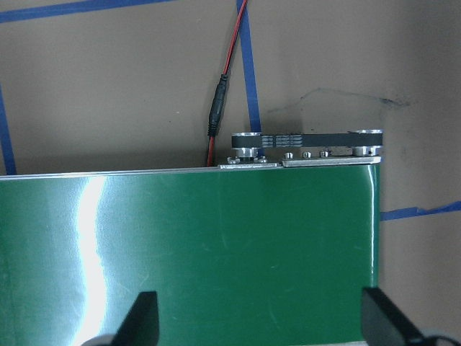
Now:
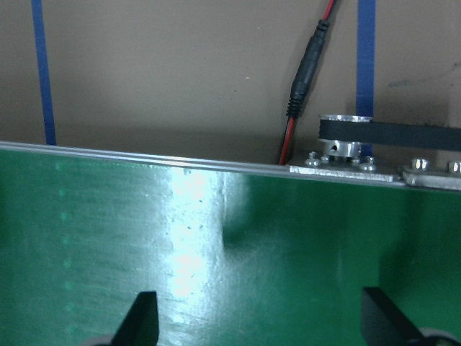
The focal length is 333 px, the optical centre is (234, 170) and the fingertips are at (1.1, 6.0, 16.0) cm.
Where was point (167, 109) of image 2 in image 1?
[116, 138]
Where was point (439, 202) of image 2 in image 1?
[301, 175]
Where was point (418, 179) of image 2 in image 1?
[289, 163]
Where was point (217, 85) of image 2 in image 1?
[155, 118]
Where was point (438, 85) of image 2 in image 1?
[294, 110]
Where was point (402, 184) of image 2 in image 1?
[281, 167]
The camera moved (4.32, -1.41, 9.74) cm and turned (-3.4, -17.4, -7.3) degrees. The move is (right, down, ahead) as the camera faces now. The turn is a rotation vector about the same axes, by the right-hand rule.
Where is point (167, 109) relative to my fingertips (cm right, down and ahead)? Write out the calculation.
Same point in image 1: (116, 138)
Lens distortion: small
With the camera's turn undone = (116, 138) rotated by (3.4, 17.4, 7.3) degrees = (227, 112)
Disparity in x = 227 - 167 = 60 px
Pixels from centre = 227 - 234 = -7 px
Depth = (focal length * move right - pixels from centre * move ahead) / disparity = (333 * 4.32 - (-7) * 9.74) / 60 = (1438.56 - (-68.18)) / 60 = 1506.74 / 60 = 25.1 cm
Right of the camera = (x - centre x) * depth / focal length = (167 - 234) * 25.1 / 333 = -5.1 cm
Down from the camera = (y - centre y) * depth / focal length = (109 - 170) * 25.1 / 333 = -4.6 cm
From the fingertips = (right, down, depth) - fingertips = (-5.1, -4.6, 25.1) - (1.1, 6.0, 16.0) = (-6.2, -10.6, 9.1) cm
Between the fingers? no
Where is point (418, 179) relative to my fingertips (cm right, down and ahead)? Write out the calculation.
Same point in image 1: (289, 163)
Lens distortion: small
With the camera's turn undone = (289, 163) rotated by (3.4, 17.4, 7.3) degrees = (404, 156)
Disparity in y = 156 - 179 = -23 px
Pixels from centre = 156 - 170 = -14 px
Depth = (focal length * move down - pixels from centre * move ahead) / disparity = (333 * (-1.41) - (-14) * 9.74) / (-23) = (-469.53 - (-136.36)) / (-23) = -333.17 / (-23) = 14.5 cm
Right of the camera = (x - centre x) * depth / focal length = (418 - 234) * 14.5 / 333 = 8.0 cm
Down from the camera = (y - centre y) * depth / focal length = (179 - 170) * 14.5 / 333 = 0.4 cm
From the fingertips = (right, down, depth) - fingertips = (8.0, 0.4, 14.5) - (1.1, 6.0, 16.0) = (6.9, -5.6, -1.5) cm
Between the fingers? no
